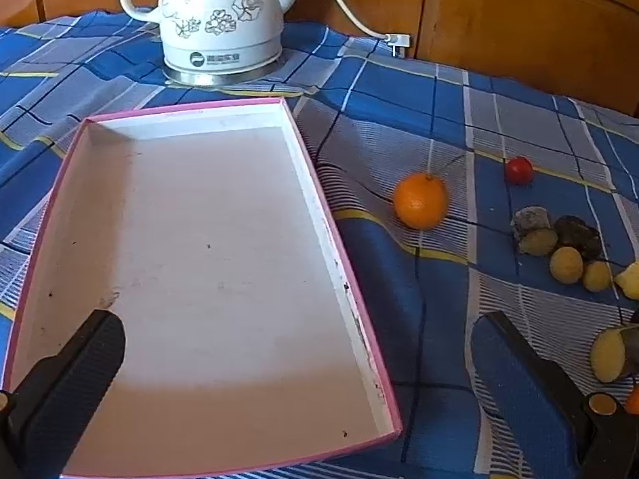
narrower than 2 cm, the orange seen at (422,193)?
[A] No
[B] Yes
[A]
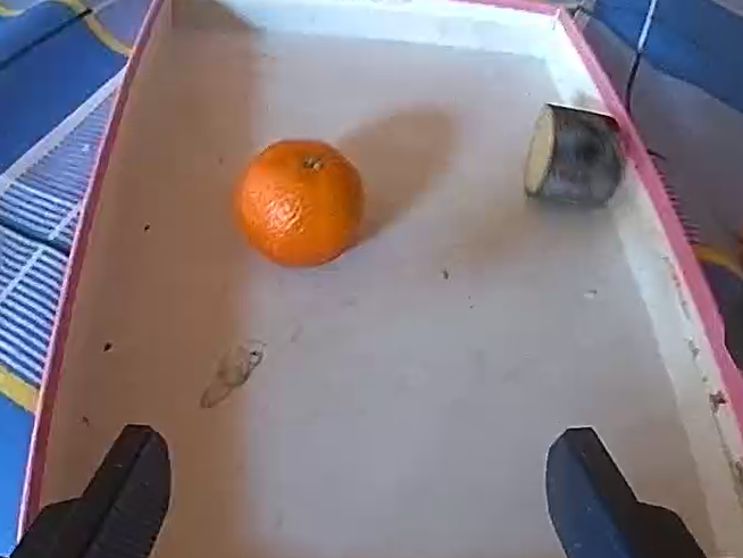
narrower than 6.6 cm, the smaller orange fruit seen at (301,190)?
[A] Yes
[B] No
[A]
